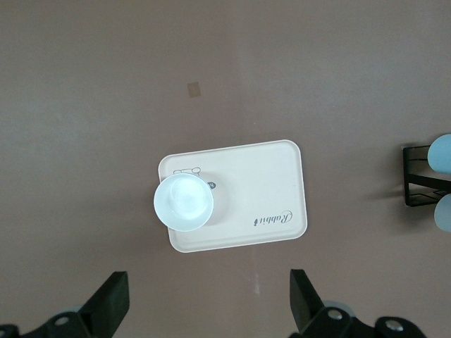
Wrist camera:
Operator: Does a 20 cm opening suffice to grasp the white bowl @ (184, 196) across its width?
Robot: Yes
